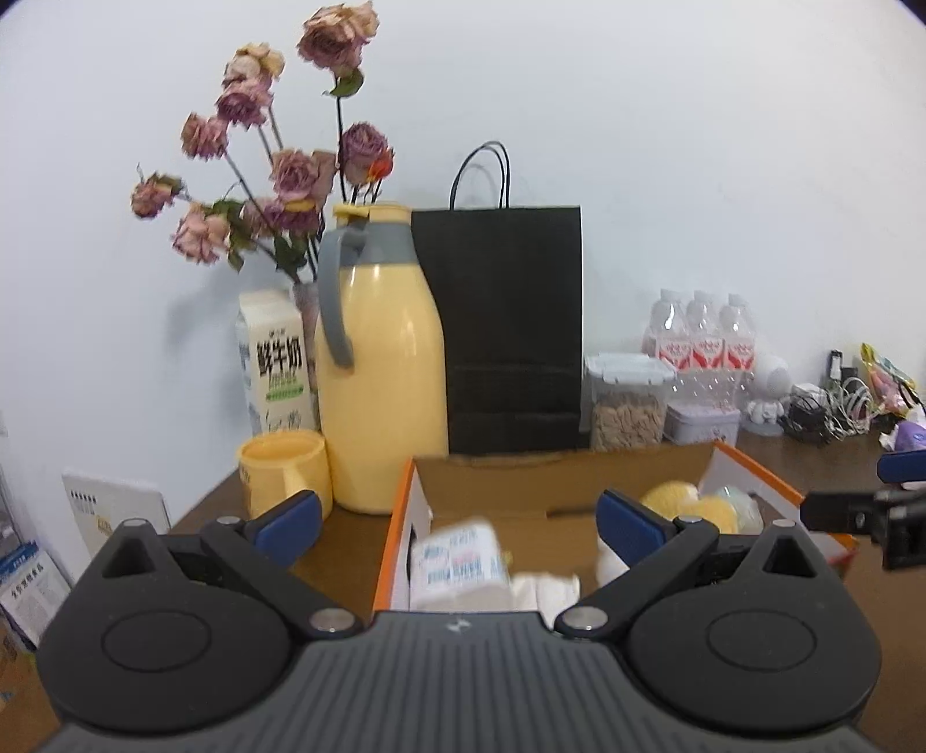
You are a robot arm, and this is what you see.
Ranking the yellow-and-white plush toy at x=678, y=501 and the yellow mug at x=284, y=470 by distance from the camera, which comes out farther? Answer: the yellow mug
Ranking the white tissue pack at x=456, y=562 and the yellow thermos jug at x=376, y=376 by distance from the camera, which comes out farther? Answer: the yellow thermos jug
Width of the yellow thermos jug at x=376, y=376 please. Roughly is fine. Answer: 13 cm
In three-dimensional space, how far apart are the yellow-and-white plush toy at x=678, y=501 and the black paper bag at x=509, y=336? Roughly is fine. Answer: 30 cm
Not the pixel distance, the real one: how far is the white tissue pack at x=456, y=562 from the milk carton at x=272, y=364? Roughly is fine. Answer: 35 cm
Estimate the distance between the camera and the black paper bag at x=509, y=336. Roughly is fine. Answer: 54 cm
